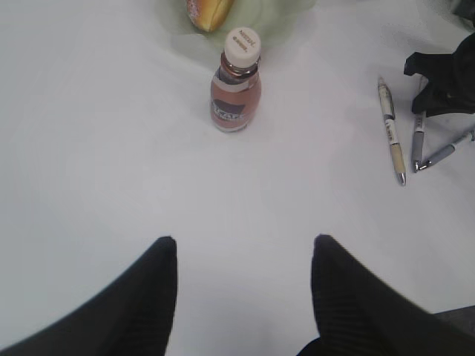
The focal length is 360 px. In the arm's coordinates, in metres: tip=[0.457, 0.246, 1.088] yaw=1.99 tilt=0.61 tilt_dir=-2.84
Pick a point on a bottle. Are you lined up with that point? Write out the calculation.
Bottle: pixel (236, 81)
Going straight down, the gripper lands at: (217, 256)
Gap right in the image ≈ 0.010 m
Gap up in the image ≈ 0.165 m
Image right, in the arm's axes = (cos(yaw), sin(yaw)) = (cos(1.99), sin(1.99)) = (-0.407, 0.913)
Image up, in the arm's axes = (-sin(yaw), cos(yaw)) = (-0.913, -0.407)
Move = gap right * image right + gap up * image up = 0.010 * (-0.407, 0.913) + 0.165 * (-0.913, -0.407) = (-0.155, -0.058) m
Goal = tip + move = (0.457, 0.246) + (-0.155, -0.058) = (0.302, 0.188) m
Length of the move = sqrt((-0.155)^2 + (-0.058)^2) = 0.165 m
Lined up (within 0.02 m)? 0.165 >= 0.02, so no
